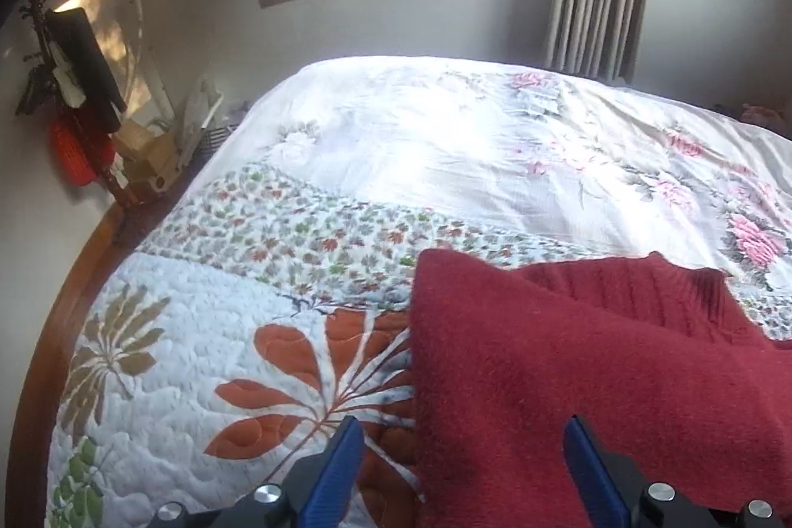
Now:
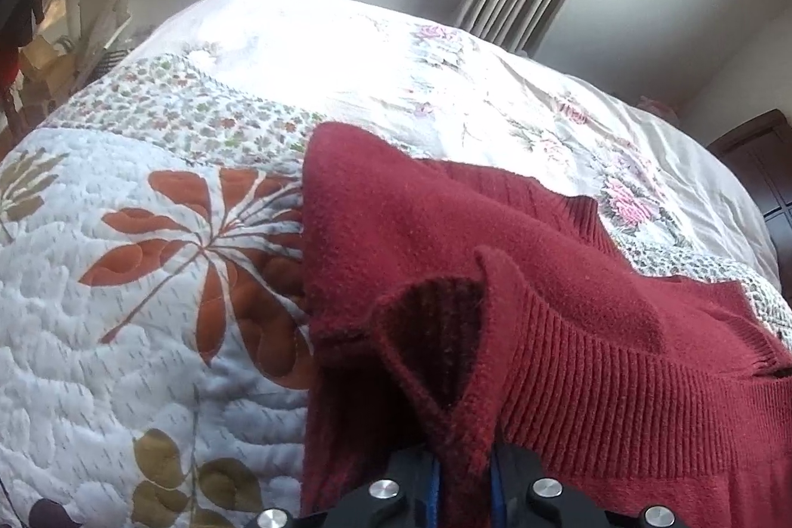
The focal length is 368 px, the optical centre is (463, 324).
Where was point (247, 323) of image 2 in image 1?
[370, 492]
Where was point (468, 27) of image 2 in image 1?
[560, 60]
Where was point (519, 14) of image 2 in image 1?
[605, 35]
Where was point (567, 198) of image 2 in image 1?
[693, 272]
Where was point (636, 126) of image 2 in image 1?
[747, 145]
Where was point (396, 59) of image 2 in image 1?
[497, 116]
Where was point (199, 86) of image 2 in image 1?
[295, 196]
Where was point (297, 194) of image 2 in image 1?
[407, 350]
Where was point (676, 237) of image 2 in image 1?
out of view
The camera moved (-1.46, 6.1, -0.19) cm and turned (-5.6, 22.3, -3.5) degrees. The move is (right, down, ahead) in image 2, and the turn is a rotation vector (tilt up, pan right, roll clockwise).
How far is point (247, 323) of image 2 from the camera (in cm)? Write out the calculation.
Same point in image 1: (370, 492)
Lens distortion: too large to triangulate
Estimated depth ≈ 13.6 cm
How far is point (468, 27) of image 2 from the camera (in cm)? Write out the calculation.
Same point in image 1: (560, 60)
Lens distortion: too large to triangulate
Estimated depth ≈ 117.0 cm
